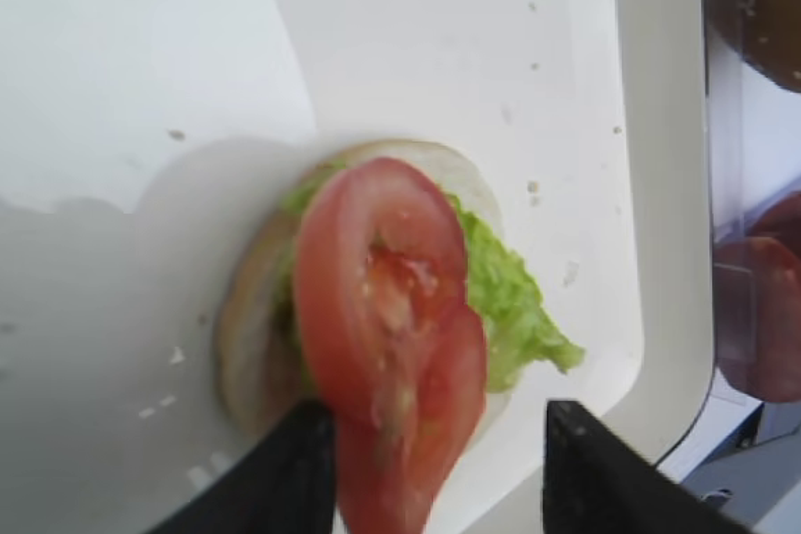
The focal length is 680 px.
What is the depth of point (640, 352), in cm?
26.4
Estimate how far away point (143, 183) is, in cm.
13.4
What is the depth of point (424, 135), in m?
0.174
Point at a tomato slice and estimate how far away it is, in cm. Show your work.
Location: (389, 330)
Endpoints: (356, 169), (429, 509)
Size in the image = √((429 - 356)² + (509 - 169)²) = 348 px
True size ≈ 6.6 cm
Distance = focal length × true size / size in the image = 680 × 6.6 / 348 = 12.9 cm
